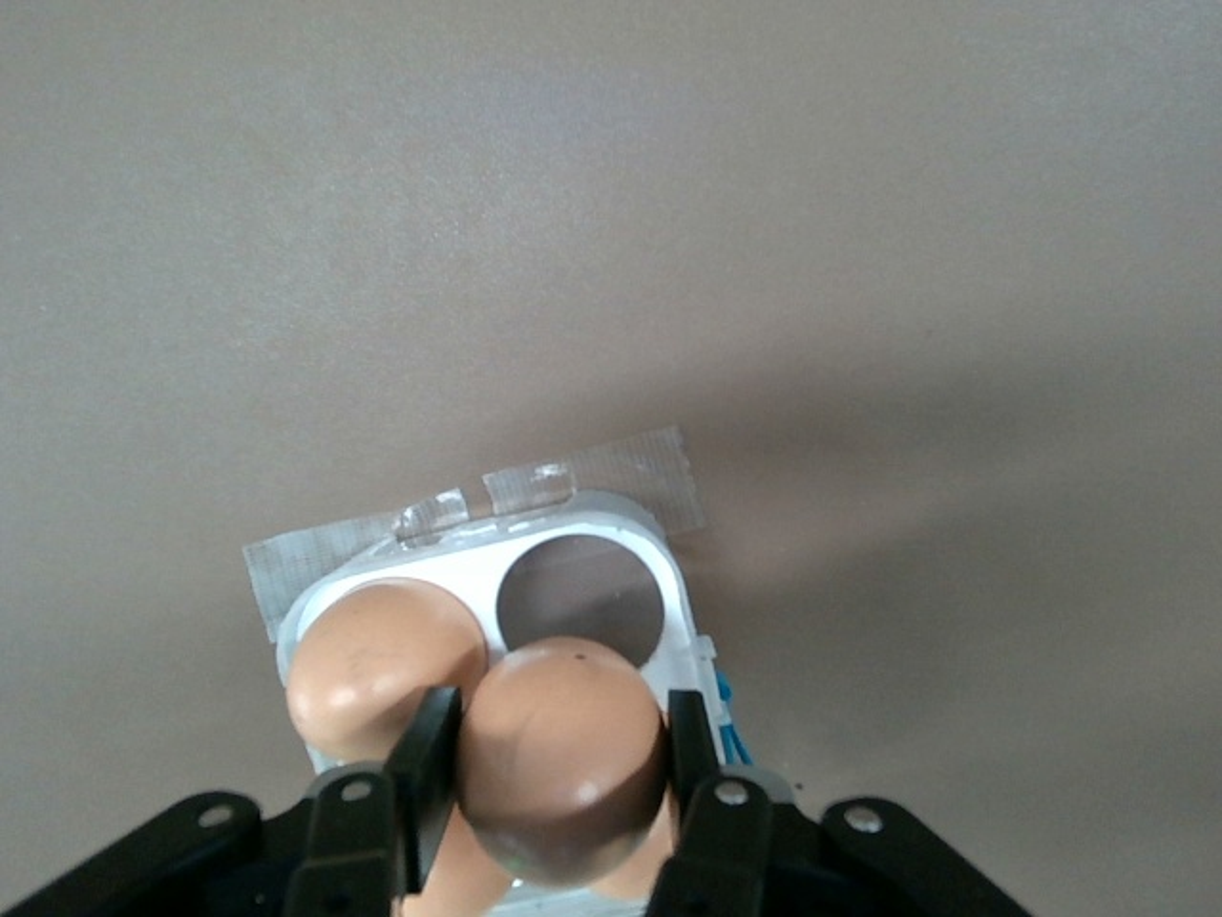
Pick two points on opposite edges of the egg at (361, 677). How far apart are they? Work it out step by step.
Physical size ≈ 4.4 cm
Edge pixels: (295, 725), (463, 606)
Size in pixels = sqrt((463 - 295)^2 + (725 - 606)^2) = 206 px
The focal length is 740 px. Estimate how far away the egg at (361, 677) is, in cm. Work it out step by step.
Distance from the camera = focal length * physical size / size in pixels = 740 * 4.4 / 206 = 15.8 cm
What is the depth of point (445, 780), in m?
0.145
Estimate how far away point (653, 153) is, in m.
0.195
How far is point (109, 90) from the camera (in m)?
0.194
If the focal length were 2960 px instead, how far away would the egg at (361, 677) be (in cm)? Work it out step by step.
Distance from the camera = focal length * physical size / size in pixels = 2960 * 4.4 / 206 = 63.2 cm
